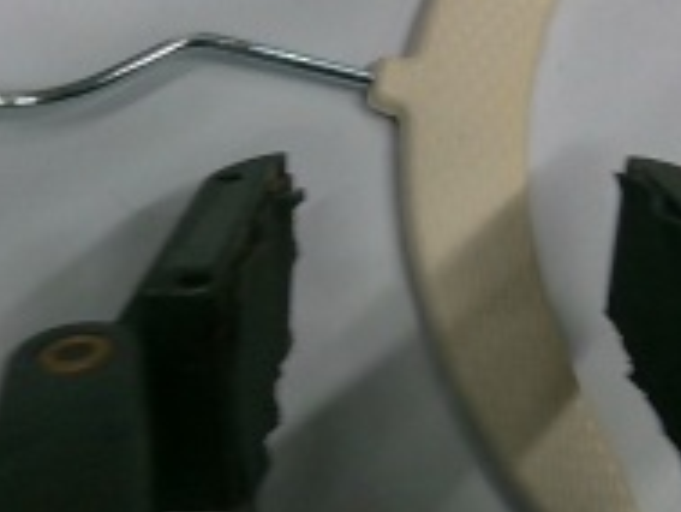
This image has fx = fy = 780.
Q: Could you estimate how far point (444, 438) is from the camera? (in centimeters)
A: 10.8
Q: What depth does the camera see the point at pixel (484, 124) at? (in centimeters)
A: 11.9
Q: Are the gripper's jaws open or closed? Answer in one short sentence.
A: The gripper's jaws are open.
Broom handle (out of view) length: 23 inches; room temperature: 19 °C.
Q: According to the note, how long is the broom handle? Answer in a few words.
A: 23 inches
Q: I'd like to know the distance between the point at pixel (484, 124) and point (16, 99). (in centimeters)
A: 6.8
Q: Let me check the distance from point (293, 412) to point (336, 412). (in centimeters)
A: 0.6
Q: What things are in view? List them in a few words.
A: Dark gripper jaws, a curved cream-coloured piece, a bent metal wire, a pale surface
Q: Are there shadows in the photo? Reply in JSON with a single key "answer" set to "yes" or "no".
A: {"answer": "yes"}
